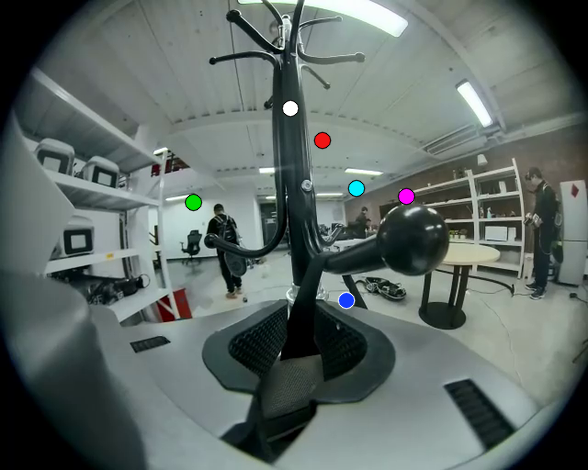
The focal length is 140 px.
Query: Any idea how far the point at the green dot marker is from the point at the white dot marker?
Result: Around 5.43 metres
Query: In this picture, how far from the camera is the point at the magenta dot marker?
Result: Around 3.23 metres
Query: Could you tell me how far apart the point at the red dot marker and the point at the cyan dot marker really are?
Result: Around 2.58 metres
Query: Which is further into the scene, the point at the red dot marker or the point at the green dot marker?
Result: The point at the green dot marker
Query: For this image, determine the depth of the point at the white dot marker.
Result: Around 0.12 metres
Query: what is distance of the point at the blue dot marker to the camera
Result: Around 1.90 metres
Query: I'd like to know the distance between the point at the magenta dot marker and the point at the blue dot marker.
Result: Around 3.37 metres
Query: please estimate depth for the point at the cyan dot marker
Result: Around 4.50 metres
